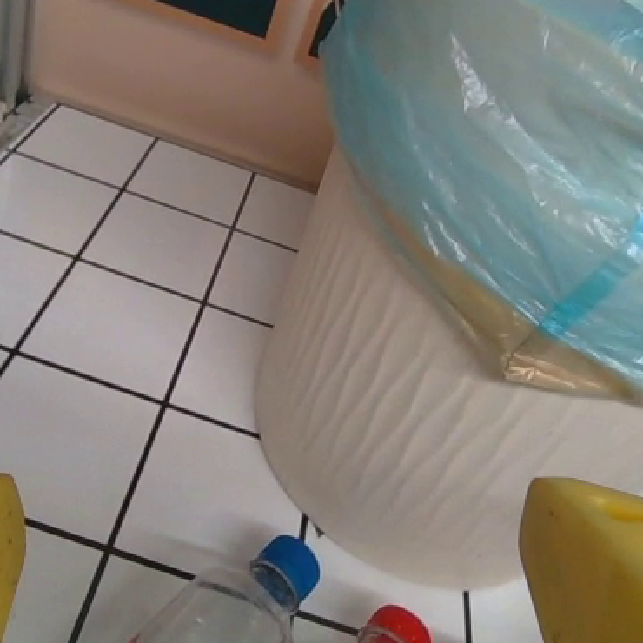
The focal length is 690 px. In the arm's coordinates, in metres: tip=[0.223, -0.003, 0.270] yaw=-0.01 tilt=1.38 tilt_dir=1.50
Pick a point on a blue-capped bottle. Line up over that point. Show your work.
Blue-capped bottle: at (214, 642)
Going straight down, the gripper lands: below the picture
Error right in the picture ≈ 0.051 m
Error up in the picture ≈ 0.091 m
Picture right, in the arm's axes = (cos(yaw), sin(yaw)) = (cos(-0.01), sin(-0.01)) = (1.000, -0.010)
Picture up, in the arm's axes = (-sin(yaw), cos(yaw)) = (0.010, 1.000)
Move = error right × picture right + error up × picture up = 0.051 × (1.000, -0.010) + 0.091 × (0.010, 1.000) = (0.052, 0.090) m
Goal = tip + move = (0.223, -0.003) + (0.052, 0.090) = (0.275, 0.087) m
Length of the move = √(0.052² + 0.090²) = 0.104 m
Already lined up (within 0.02 m)? 0.104 ≥ 0.02, so no
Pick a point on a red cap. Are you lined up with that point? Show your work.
Red cap: at (400, 633)
Going straight down, the gripper lands: below the picture
Error right in the picture ≈ 0.132 m
Error up in the picture ≈ 0.091 m
Picture right, in the arm's axes = (cos(yaw), sin(yaw)) = (cos(-0.01), sin(-0.01)) = (1.000, -0.010)
Picture up, in the arm's axes = (-sin(yaw), cos(yaw)) = (0.010, 1.000)
Move = error right × picture right + error up × picture up = 0.132 × (1.000, -0.010) + 0.091 × (0.010, 1.000) = (0.133, 0.090) m
Goal = tip + move = (0.223, -0.003) + (0.133, 0.090) = (0.356, 0.087) m
Length of the move = √(0.133² + 0.090²) = 0.161 m
Lined up (within 0.02 m)? 0.161 ≥ 0.02, so no
